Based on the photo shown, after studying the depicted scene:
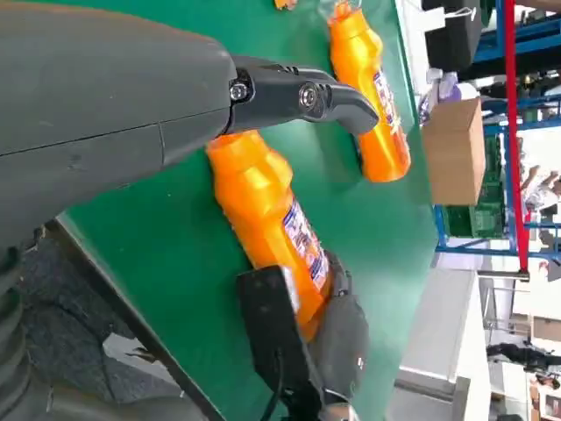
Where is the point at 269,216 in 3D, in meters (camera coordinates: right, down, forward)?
(-0.010, 0.005, 0.335)

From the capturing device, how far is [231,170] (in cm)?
32.4

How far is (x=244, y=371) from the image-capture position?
398 millimetres

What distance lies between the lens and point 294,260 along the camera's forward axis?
360 millimetres

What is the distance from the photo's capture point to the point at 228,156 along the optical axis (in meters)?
0.321

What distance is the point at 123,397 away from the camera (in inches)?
46.42

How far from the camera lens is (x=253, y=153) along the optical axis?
1.068 feet

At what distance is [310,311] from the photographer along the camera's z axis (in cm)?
37.5

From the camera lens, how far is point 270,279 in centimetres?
32.8

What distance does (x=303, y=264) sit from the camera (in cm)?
36.7
